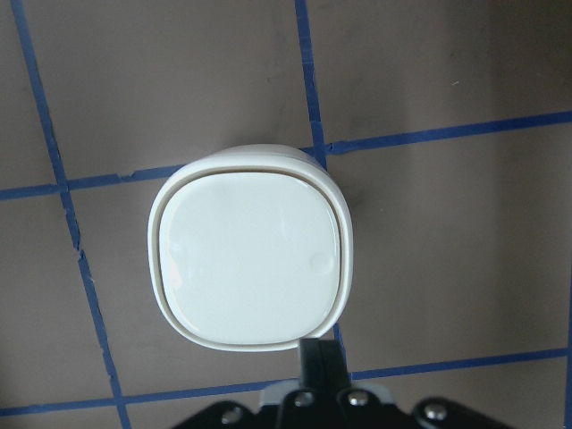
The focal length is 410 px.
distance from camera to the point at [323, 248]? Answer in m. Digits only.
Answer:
0.256
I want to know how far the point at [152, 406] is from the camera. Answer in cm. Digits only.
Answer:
45.1
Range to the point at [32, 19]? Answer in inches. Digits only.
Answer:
13.9
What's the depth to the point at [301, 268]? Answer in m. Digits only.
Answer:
0.260
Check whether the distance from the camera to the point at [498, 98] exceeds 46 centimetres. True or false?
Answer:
false
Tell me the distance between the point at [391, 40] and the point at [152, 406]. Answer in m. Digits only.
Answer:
0.442
